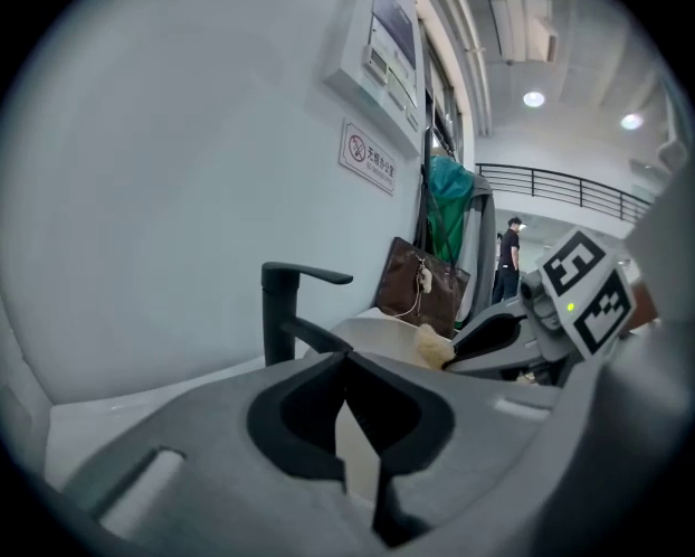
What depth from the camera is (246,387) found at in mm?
60

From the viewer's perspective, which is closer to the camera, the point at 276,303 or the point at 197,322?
the point at 276,303

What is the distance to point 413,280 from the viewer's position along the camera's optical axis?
52.4 cm

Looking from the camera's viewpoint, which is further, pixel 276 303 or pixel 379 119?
pixel 379 119

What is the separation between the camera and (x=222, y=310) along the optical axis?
0.715ft

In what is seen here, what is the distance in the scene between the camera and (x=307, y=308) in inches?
13.83

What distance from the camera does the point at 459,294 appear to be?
0.576 m

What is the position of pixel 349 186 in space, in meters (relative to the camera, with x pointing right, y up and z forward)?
(0.004, 0.212, 0.358)

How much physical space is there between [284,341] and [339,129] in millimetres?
410

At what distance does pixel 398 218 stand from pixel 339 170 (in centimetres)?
30.5

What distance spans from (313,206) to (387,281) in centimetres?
34.4

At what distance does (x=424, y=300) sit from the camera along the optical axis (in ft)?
1.713

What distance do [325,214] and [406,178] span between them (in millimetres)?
393

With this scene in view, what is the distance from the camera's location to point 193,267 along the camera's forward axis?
17.5 centimetres

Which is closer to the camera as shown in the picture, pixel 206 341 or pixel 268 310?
pixel 268 310

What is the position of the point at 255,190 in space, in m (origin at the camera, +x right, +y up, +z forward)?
(-0.136, 0.130, 0.214)

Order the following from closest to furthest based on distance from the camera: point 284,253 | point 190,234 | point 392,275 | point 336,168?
point 190,234
point 284,253
point 336,168
point 392,275

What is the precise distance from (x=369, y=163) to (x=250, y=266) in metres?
0.377

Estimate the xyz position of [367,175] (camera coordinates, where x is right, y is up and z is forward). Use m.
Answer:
(0.051, 0.265, 0.391)

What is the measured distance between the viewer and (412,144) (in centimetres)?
45.0

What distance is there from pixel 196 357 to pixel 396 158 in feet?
2.311

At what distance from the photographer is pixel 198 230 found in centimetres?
17.0

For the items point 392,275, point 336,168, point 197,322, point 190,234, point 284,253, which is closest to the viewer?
point 190,234
